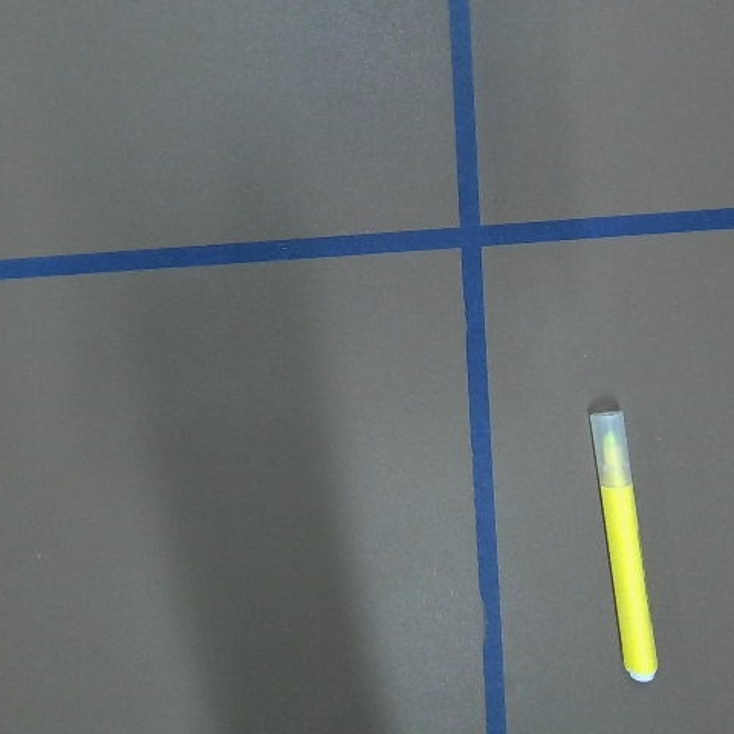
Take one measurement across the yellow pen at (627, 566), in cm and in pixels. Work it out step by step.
Physical span ~ 13.6 cm
Edge pixels: (605, 409), (643, 681)
Apparent span = sqrt((643 - 605)**2 + (681 - 409)**2) = 275 px
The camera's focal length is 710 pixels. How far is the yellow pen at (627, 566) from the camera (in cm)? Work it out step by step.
Depth = focal length * physical span / apparent span = 710 * 13.6 / 275 = 35.1 cm
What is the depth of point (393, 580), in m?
0.36
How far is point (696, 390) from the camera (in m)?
0.35
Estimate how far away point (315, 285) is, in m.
0.35
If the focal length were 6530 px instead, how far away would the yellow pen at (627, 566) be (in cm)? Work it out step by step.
Depth = focal length * physical span / apparent span = 6530 * 13.6 / 275 = 322.9 cm
